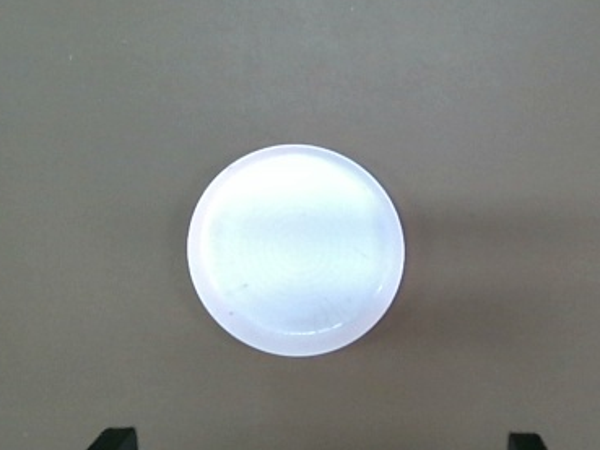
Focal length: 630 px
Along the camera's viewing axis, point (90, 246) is 0.577 metres out.
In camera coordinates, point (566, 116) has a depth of 0.512 metres.
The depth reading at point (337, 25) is 0.520 metres.
